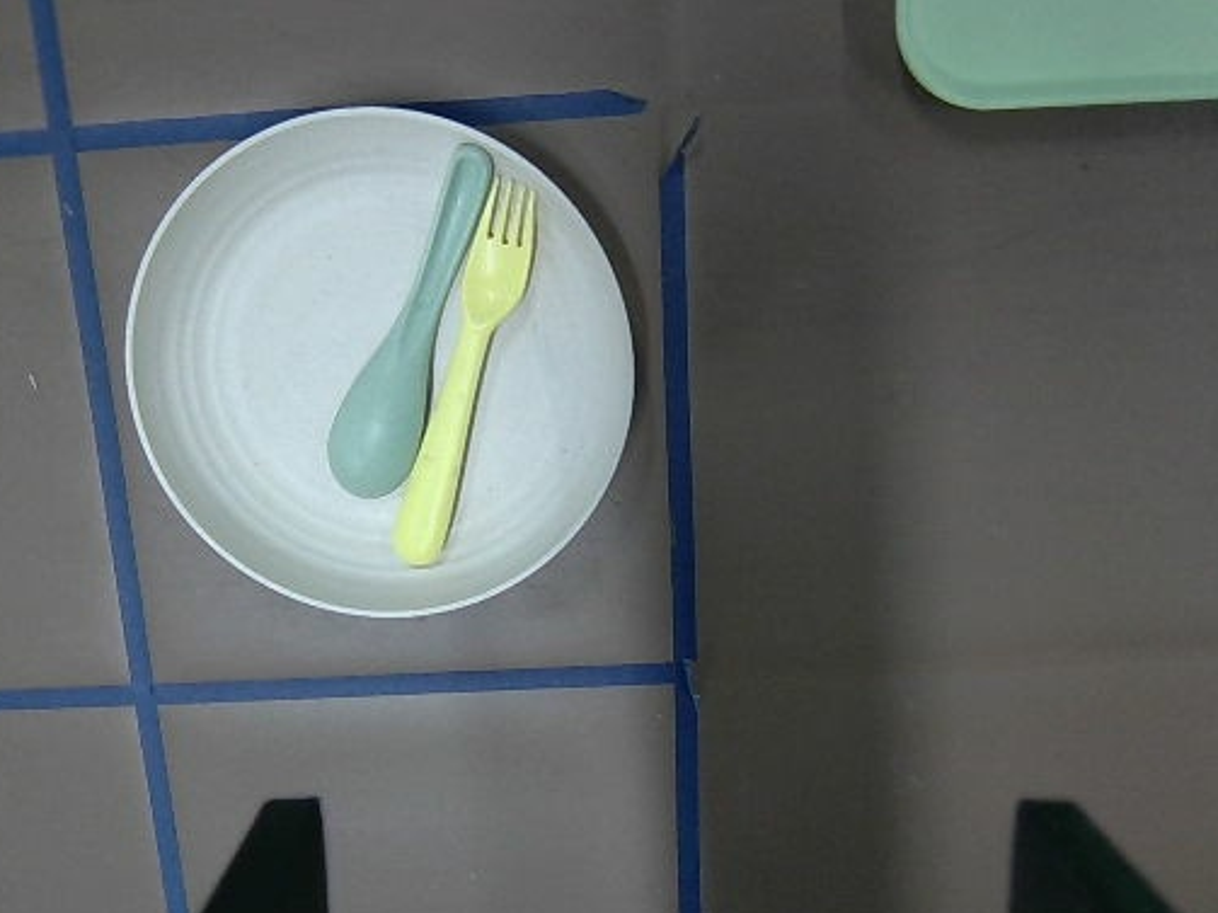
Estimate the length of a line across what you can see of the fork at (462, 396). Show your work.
True size ≈ 16.0 cm
Edge pixels: (417, 564), (520, 186)
Size in pixels = √((520 − 417)² + (564 − 186)²) = 392 px
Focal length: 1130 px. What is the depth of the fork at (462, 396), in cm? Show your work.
Depth = focal length × true size / size in pixels = 1130 × 16.0 / 392 = 46.1 cm
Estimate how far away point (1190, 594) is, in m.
0.480
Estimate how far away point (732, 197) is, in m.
0.444
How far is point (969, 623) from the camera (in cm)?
48.7
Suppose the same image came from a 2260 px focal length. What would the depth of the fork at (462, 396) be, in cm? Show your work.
Depth = focal length × true size / size in pixels = 2260 × 16.0 / 392 = 92.2 cm
